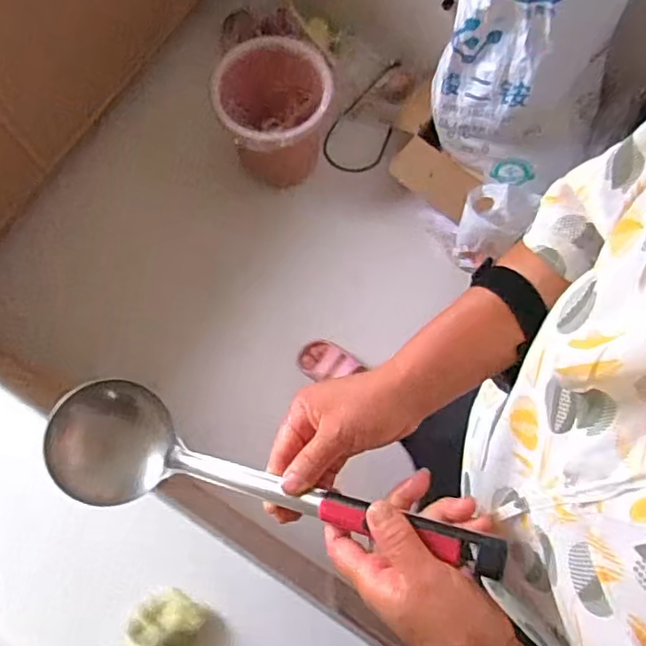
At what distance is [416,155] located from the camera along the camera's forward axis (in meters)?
1.51

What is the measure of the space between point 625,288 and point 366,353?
1.52 meters

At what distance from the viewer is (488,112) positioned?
120.9cm

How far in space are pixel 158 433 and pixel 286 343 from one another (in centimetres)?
135.7

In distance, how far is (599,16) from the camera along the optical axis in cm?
101.0

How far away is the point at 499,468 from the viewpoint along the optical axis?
380 millimetres

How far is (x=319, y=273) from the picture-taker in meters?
1.79

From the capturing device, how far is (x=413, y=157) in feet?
4.96

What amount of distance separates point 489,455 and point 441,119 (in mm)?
1079

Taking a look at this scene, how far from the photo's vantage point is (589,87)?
1334mm

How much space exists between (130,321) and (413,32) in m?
1.19

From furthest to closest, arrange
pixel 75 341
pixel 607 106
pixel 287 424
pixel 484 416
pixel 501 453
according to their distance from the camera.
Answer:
pixel 75 341, pixel 607 106, pixel 484 416, pixel 287 424, pixel 501 453

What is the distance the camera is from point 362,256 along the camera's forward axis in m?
1.75

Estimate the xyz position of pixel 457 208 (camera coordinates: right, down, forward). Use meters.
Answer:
(0.352, -0.301, 1.524)

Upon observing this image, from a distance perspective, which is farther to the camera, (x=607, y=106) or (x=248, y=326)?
(x=248, y=326)

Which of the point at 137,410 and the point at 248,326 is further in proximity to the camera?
the point at 248,326

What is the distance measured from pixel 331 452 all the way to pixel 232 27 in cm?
162.2

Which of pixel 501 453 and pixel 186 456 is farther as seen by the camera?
pixel 186 456

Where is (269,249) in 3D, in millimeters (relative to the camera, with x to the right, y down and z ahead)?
(-167, -227, 1805)

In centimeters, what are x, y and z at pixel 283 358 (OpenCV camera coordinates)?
(-12.4, 11.3, 182.3)

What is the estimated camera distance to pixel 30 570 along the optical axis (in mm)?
617

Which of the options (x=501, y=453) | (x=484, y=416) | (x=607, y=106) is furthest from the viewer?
(x=607, y=106)

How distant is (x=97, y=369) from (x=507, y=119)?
1.30m
